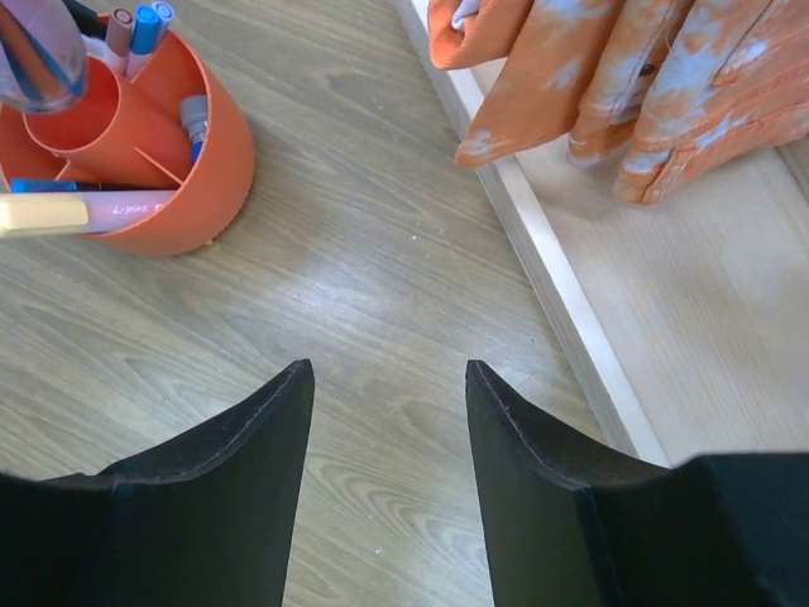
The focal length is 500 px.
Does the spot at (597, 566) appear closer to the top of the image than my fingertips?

no

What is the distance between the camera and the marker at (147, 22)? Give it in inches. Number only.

11.2

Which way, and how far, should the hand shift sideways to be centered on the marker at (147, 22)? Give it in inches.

left: 5.7

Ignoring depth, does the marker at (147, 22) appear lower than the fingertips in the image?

no

